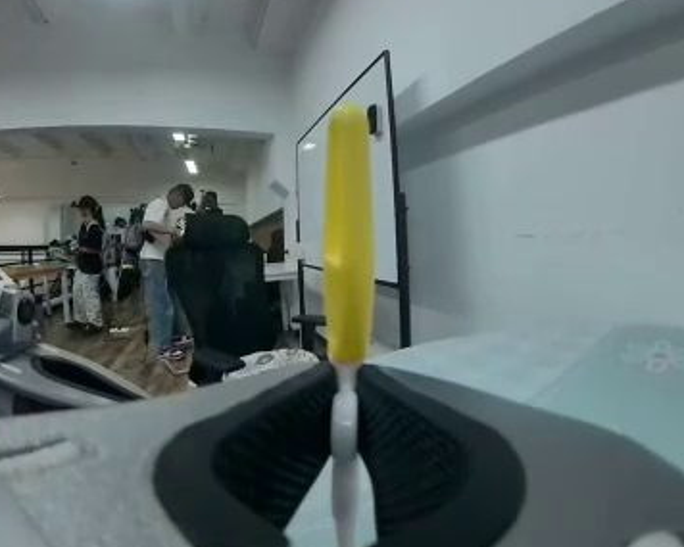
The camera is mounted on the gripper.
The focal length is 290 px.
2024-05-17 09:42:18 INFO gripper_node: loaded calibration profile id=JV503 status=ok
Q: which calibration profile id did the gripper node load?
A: it loaded calibration profile JV503.
Q: what is distance of the point at (x=348, y=231) to the camera
Reply in plain English.
A: It's roughly 3.5 inches from the lens.
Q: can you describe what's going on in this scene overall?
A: a gripper with black ribbed fingers is holding a yellow and white object upright in the foreground. behind it is a big room with pale walls, a whiteboard and a black office chair. a few people are standing over on the left near some tables.
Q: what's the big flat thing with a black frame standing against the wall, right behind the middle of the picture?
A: it's a whiteboard.
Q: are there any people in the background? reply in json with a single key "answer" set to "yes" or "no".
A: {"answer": "yes"}
Q: How far into the scene is the surface at (x=488, y=304), counting from the camera? Reply in plain English.
A: It's 43.0 inches away.
Q: How far into the scene is the surface at (x=573, y=315), counting from the camera? Reply in plain English.
A: Roughly 30.8 inches from the viewpoint.
